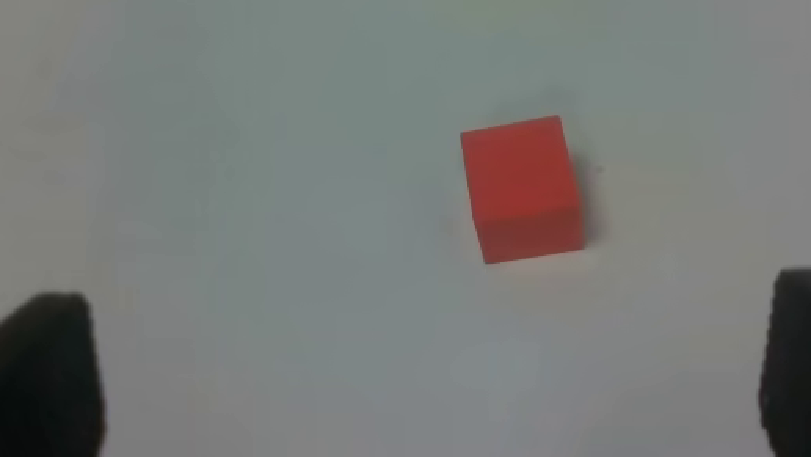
How far forward, along the gripper's axis, is the red block at (518, 165) from the tips of the jaws in centimetres? Return JSON. Answer: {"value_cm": 23}
Which way is the red block at (518, 165) from the fingertips, left or right, and how far in centimetres? Return JSON. Positive means right. Answer: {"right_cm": 5}
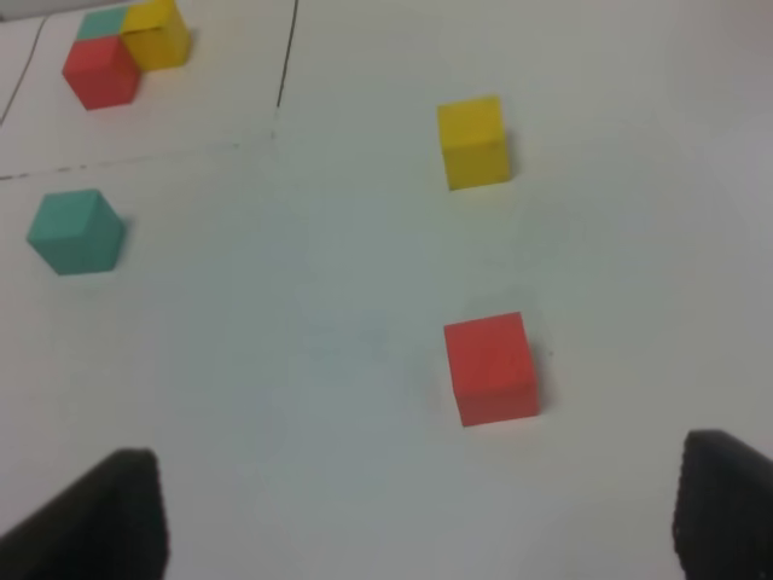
How far forward, along the gripper's axis, is the teal cube at (76, 230) from the tips of the jaws in centimetres? Return JSON. Answer: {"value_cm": 35}
Which way is the yellow cube at (474, 138) from the fingertips, left or right, and how far in centimetres? Return JSON. Use signs: + is right. Answer: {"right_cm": 6}
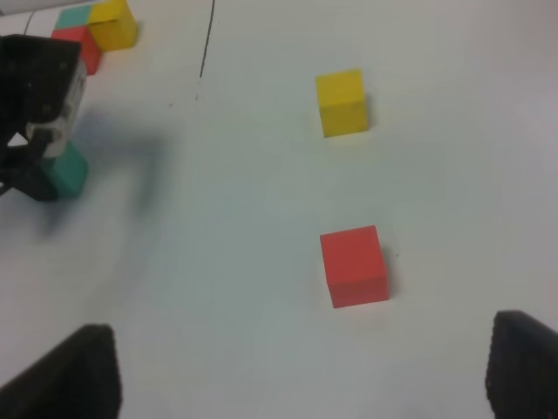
How far forward, along the gripper's axis, is the red block at (353, 259) from the tips of the jaws in centimetres? Return JSON. Answer: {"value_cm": 23}
Which way is the yellow cube at (342, 99) from the fingertips, left or right, and how far in centimetres? Return JSON. Positive means right. Answer: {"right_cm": 6}
